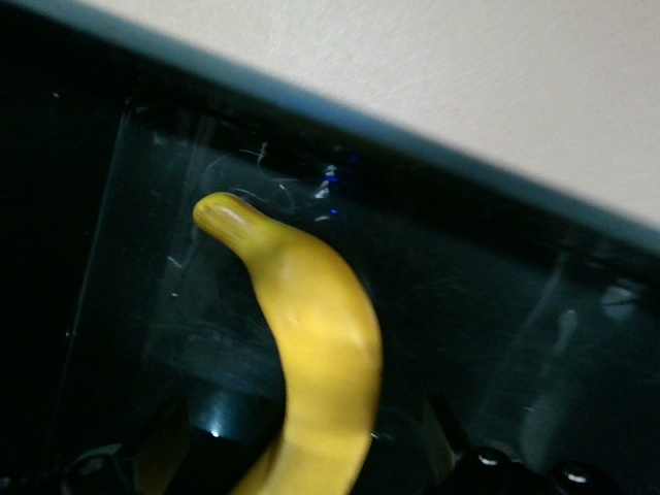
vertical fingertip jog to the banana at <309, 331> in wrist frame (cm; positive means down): -3.8
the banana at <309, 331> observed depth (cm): 13.4
